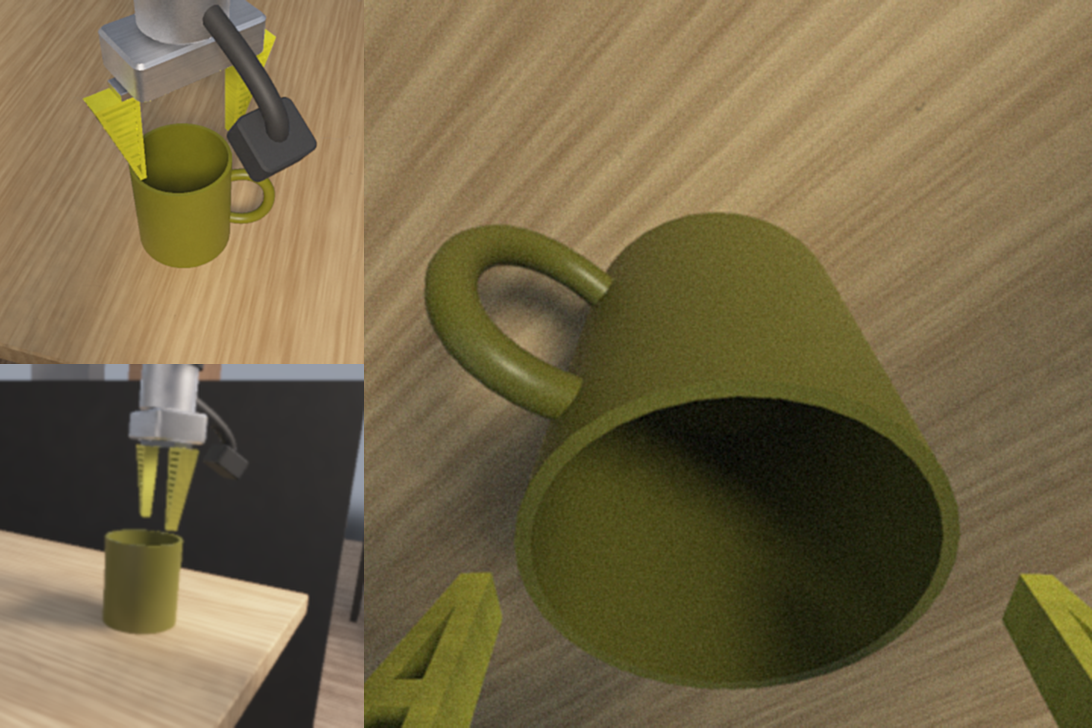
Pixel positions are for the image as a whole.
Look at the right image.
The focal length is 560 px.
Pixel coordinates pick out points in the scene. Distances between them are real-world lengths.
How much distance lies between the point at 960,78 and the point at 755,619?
15.0 centimetres

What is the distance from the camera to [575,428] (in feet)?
0.298

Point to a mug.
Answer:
(708, 487)

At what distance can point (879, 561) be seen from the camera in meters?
0.131

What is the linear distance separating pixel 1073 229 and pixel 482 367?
0.567 ft

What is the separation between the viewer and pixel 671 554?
154 millimetres

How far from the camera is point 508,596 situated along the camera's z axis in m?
0.249

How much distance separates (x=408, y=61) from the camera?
5.56 inches

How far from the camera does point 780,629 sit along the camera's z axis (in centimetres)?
13.7

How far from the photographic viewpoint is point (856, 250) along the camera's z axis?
0.177 metres

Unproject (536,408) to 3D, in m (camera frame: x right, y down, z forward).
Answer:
(-0.036, 0.008, 0.101)

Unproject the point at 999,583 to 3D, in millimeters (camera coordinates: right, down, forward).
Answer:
(118, 97, 260)

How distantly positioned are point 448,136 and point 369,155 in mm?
24

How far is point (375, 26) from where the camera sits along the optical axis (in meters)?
0.137

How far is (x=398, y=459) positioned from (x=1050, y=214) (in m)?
0.238
